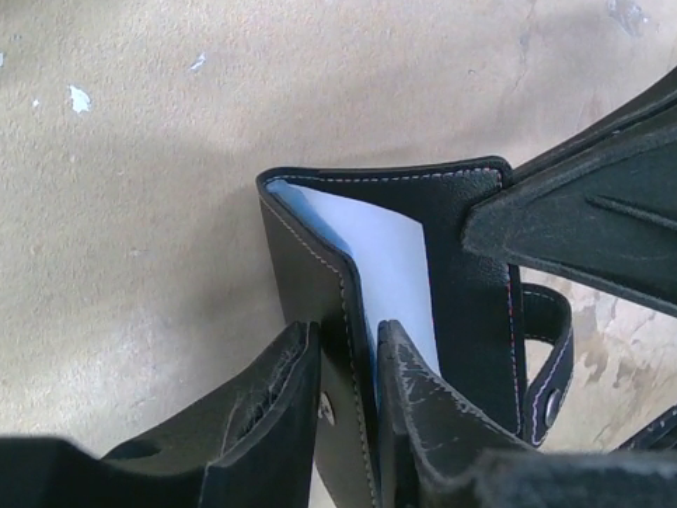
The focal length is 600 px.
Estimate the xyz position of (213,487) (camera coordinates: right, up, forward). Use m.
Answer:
(-0.011, -0.020, 0.053)

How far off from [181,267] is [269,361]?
0.09 meters

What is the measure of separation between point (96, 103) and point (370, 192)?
0.08m

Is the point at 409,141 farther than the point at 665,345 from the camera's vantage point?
No

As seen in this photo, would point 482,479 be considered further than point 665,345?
No

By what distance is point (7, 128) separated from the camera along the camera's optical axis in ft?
0.54

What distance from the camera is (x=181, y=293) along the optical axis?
7.68 inches

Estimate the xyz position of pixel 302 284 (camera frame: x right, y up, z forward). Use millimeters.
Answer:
(-9, -8, 163)

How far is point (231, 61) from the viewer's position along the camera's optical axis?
0.633 feet

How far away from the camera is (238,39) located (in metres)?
0.19

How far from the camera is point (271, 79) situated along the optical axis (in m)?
0.20

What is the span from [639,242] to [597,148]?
0.03m

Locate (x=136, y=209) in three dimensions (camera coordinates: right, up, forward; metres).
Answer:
(-0.060, 0.013, 0.184)

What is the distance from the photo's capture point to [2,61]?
160 mm

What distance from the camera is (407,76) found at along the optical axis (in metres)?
0.23

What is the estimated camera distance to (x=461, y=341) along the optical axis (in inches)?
6.95

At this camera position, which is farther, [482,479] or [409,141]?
[409,141]

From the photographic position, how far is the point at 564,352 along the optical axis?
0.20 m

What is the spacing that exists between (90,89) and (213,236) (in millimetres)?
56

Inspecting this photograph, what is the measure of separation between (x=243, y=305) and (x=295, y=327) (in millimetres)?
75

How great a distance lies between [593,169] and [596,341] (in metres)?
0.20

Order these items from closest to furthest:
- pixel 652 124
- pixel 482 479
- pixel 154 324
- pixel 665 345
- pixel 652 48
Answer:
pixel 482 479 → pixel 652 124 → pixel 154 324 → pixel 652 48 → pixel 665 345

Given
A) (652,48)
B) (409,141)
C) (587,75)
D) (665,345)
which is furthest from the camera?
(665,345)
